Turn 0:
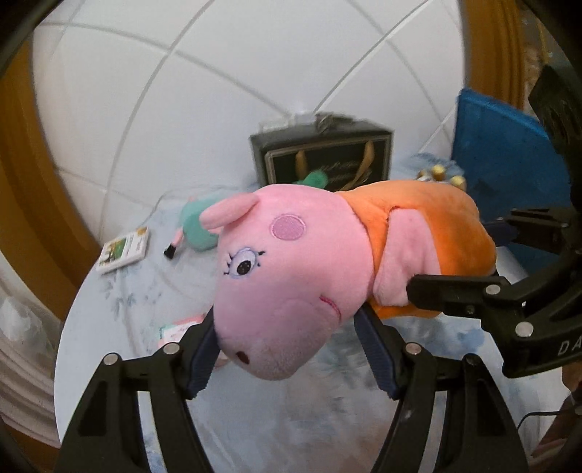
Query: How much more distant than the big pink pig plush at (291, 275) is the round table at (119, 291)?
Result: 27.6 centimetres
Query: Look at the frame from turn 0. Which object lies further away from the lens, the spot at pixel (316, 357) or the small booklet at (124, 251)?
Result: The small booklet at (124, 251)
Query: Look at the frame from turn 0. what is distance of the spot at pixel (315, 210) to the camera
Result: 11.3 centimetres
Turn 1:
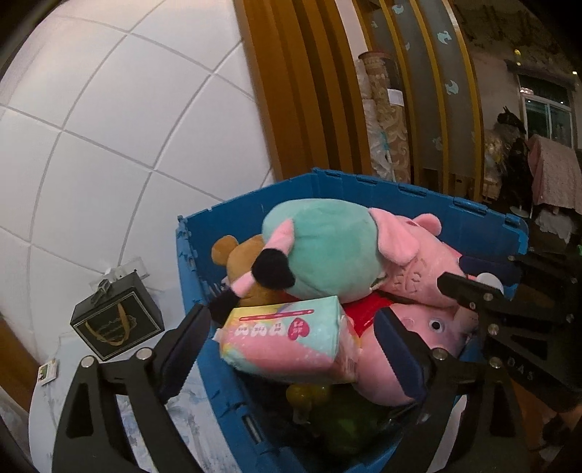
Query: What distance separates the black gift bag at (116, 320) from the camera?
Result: 46.5 centimetres
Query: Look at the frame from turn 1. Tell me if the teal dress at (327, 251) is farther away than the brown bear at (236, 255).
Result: No
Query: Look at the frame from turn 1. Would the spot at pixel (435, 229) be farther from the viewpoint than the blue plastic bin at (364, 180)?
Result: No
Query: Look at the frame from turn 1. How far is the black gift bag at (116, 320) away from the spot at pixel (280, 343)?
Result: 60.8 centimetres
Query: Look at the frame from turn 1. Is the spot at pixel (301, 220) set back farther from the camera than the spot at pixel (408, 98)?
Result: No
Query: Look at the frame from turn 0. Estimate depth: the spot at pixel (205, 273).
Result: 38.8 centimetres
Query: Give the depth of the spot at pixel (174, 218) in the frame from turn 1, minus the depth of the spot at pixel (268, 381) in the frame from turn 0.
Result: 46.2 centimetres
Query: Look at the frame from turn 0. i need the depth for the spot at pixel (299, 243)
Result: 10.2 centimetres
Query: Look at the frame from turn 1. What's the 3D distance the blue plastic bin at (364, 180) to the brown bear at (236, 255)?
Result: 32.6 centimetres
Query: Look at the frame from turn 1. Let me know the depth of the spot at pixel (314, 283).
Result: 15.1 centimetres
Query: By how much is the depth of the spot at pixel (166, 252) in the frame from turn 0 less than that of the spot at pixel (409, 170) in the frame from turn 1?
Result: 69.1 centimetres
